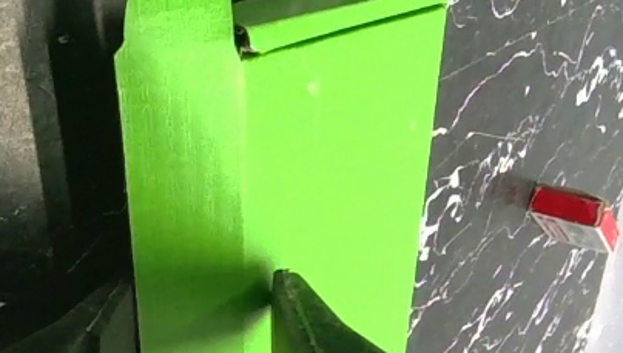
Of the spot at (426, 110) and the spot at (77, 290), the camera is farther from the spot at (426, 110).
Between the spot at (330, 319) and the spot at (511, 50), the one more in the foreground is the spot at (330, 319).
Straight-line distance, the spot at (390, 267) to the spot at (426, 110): 4.7 centimeters.
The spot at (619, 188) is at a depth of 59.8 centimeters.
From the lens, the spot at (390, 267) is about 20.1 centimeters away.
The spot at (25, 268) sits 12.4 centimeters from the camera.
